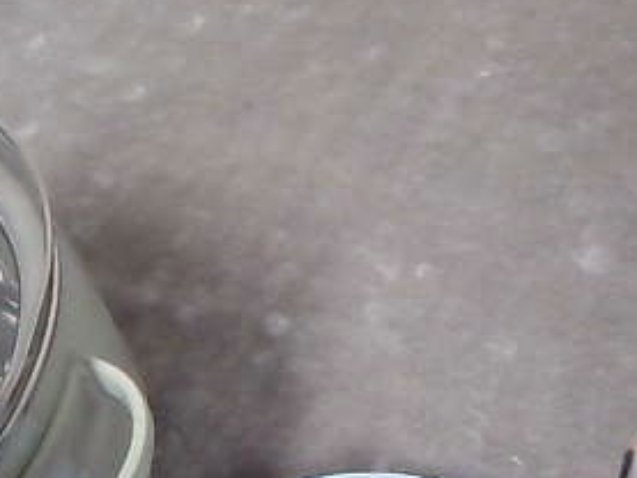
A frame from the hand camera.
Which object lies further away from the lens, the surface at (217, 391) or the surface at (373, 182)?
the surface at (373, 182)
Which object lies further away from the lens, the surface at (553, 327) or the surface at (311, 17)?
the surface at (311, 17)
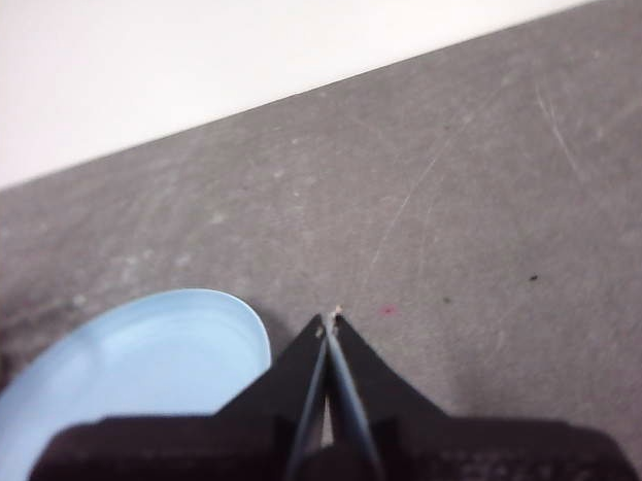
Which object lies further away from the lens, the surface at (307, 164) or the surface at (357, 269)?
the surface at (307, 164)
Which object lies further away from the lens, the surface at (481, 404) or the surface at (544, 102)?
the surface at (544, 102)
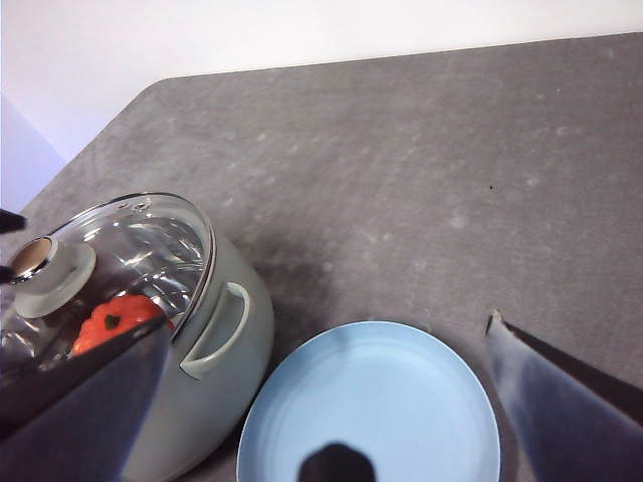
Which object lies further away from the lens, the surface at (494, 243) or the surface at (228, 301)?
the surface at (494, 243)
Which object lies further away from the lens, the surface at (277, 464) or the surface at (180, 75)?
the surface at (180, 75)
